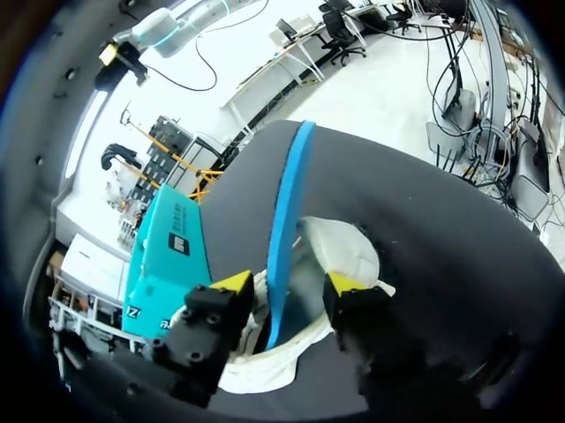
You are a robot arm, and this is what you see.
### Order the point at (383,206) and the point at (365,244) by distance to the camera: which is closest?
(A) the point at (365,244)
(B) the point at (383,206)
A

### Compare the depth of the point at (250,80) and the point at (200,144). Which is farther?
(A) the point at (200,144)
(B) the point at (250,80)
A

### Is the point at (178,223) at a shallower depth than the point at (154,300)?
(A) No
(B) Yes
A

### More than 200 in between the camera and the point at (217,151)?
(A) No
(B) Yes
A

